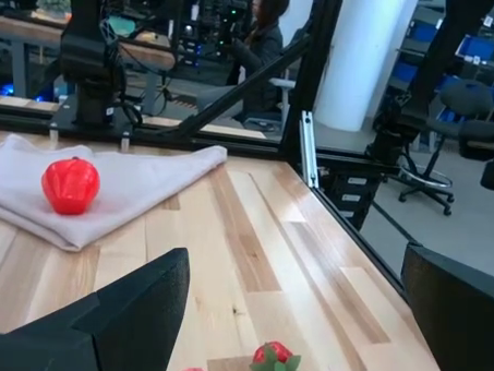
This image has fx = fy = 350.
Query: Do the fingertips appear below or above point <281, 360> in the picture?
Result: The fingertips appear above point <281, 360> in the picture.
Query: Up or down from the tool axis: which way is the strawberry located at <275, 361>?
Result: The gripper should go down.
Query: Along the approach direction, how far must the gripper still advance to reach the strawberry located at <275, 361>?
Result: That'd be 9.9 cm.
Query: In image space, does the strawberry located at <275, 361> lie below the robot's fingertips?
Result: Yes.
